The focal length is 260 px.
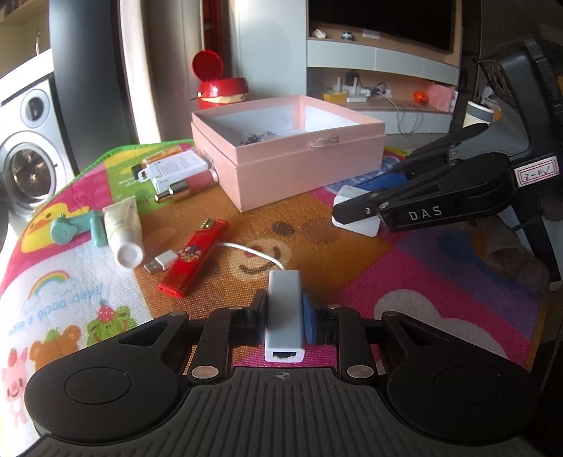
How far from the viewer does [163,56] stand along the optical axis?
3.342 ft

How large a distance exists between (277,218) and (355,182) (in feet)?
0.392

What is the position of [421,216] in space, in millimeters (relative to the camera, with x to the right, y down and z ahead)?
(79, -8, 134)

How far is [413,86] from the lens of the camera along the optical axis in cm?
210.2

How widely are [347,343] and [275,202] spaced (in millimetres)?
213

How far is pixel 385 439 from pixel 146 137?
1.290 meters

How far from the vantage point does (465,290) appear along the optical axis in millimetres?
173

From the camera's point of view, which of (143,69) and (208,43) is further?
(208,43)

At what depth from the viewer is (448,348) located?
0.201ft

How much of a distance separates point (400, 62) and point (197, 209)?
2210 mm

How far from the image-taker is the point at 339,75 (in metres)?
1.866

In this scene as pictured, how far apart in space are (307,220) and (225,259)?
0.087 metres

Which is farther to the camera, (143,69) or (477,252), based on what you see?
(143,69)

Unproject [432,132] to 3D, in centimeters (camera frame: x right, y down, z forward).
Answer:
(149.6, -99.0, 217.1)

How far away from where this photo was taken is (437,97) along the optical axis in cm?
207.1

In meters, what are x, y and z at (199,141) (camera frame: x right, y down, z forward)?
(-0.114, -0.125, 0.335)

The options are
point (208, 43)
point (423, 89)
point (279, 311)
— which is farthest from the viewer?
point (423, 89)

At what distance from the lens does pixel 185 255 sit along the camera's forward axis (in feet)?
0.655

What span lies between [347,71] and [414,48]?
73.8cm

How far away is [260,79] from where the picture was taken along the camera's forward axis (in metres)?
1.472

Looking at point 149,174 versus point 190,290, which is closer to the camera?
point 190,290

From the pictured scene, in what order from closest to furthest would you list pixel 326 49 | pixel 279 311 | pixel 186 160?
pixel 279 311 → pixel 186 160 → pixel 326 49

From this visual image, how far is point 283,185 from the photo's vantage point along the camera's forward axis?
26.8 centimetres
